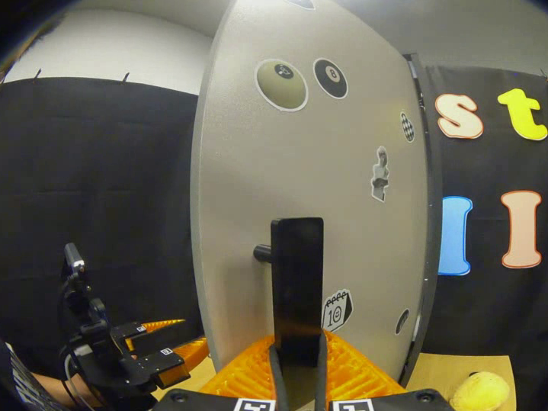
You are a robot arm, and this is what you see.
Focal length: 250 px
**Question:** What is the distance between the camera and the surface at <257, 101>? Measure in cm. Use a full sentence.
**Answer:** The distance from the camera to the surface at <257, 101> is 14.5 centimetres.

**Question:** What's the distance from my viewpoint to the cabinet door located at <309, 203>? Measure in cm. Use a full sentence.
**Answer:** Along the camera's viewing axis, the cabinet door located at <309, 203> is 15.8 centimetres out.

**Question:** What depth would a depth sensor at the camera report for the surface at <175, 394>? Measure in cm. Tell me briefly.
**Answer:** The depth at the surface at <175, 394> is 5.7 centimetres.

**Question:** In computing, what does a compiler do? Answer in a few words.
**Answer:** Translates source code into machine code

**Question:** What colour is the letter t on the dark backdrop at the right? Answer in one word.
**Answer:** Yellow

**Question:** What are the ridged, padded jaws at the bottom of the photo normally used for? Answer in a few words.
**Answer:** Gripping and holding things

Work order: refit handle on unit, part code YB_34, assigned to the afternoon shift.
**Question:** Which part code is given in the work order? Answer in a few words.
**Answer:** YB_34

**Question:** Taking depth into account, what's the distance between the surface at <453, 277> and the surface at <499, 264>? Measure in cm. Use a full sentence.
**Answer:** The direct distance between the surface at <453, 277> and the surface at <499, 264> works out to 15.6 centimetres.

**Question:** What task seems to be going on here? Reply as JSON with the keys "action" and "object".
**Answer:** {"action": "opening or closing by the handle", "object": "grey door"}

